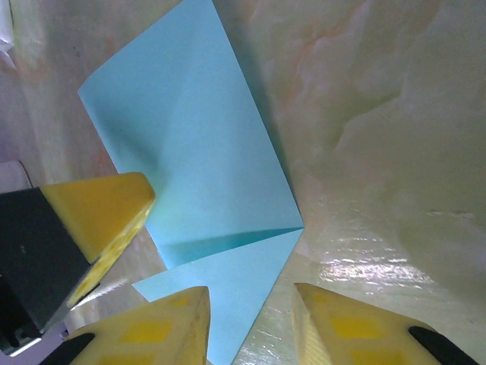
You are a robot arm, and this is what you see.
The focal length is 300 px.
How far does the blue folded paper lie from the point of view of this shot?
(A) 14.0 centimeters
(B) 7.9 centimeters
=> A
